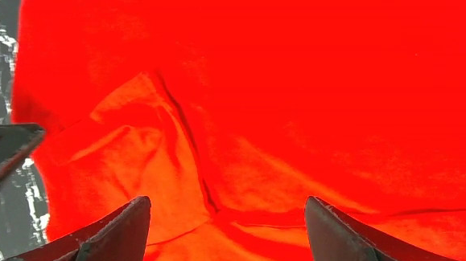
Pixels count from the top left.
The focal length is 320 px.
### Robot, how far forward along the approach axis is the red cloth at (235, 94) from your fingertips (centimetres)? Number only.
14

### am I lined up on the red cloth at (235, 94) to within 2.6 cm
no

